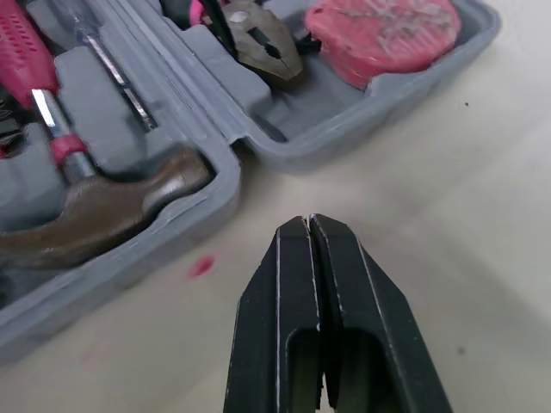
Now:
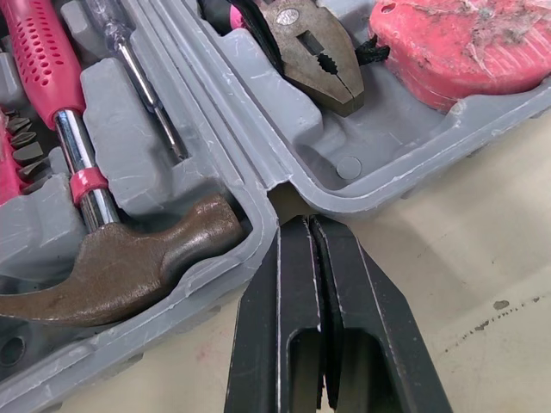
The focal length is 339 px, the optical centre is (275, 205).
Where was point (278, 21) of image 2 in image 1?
[231, 19]
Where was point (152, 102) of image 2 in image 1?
[123, 84]
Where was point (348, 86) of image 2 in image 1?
[290, 67]
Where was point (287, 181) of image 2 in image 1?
[245, 136]
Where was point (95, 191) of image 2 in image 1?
[75, 153]
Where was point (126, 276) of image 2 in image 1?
[110, 215]
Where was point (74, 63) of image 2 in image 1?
[46, 51]
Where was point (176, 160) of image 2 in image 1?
[147, 129]
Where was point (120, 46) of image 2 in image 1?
[89, 38]
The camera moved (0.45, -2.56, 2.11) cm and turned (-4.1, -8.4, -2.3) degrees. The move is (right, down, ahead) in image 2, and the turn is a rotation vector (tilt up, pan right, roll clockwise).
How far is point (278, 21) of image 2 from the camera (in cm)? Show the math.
In image 1: (231, 19)
Lens distortion: small
Corrected for the turn = (231, 19) rotated by (4.1, 8.4, 2.3) degrees = (288, -13)
Disparity in y = -13 - 21 = -34 px
Pixels from centre = -13 - 205 = -218 px
Depth = (focal length * move down - pixels from centre * move ahead) / disparity = (339 * (-2.56) - (-218) * 2.11) / (-34) = (-867.84 - (-459.98)) / (-34) = -407.86 / (-34) = 12.0 cm
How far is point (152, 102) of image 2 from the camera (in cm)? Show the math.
In image 1: (123, 84)
Lens distortion: small
Corrected for the turn = (123, 84) rotated by (4.1, 8.4, 2.3) degrees = (181, 58)
Disparity in y = 58 - 102 = -44 px
Pixels from centre = 58 - 205 = -147 px
Depth = (focal length * move down - pixels from centre * move ahead) / disparity = (339 * (-2.56) - (-147) * 2.11) / (-44) = (-867.84 - (-310.17)) / (-44) = -557.67 / (-44) = 12.7 cm
